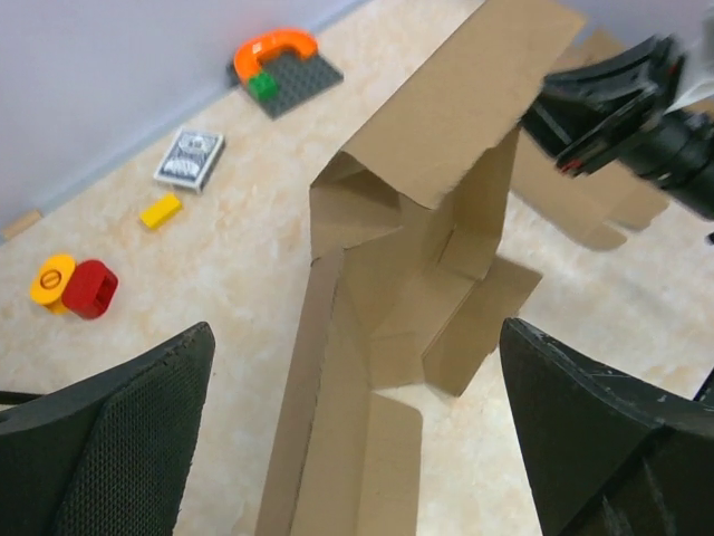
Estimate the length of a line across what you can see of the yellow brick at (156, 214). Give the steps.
Actual span ≈ 5.1 cm
Opposite edges: (145, 223), (177, 198)
Apparent span = √((177 − 145)² + (223 − 198)²) = 41 px
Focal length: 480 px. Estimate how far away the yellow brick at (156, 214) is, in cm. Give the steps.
Depth = focal length × actual span ÷ apparent span = 480 × 5.1 ÷ 41 = 59.7 cm
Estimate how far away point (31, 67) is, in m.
0.53
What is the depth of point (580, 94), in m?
0.35
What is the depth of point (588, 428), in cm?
9.1
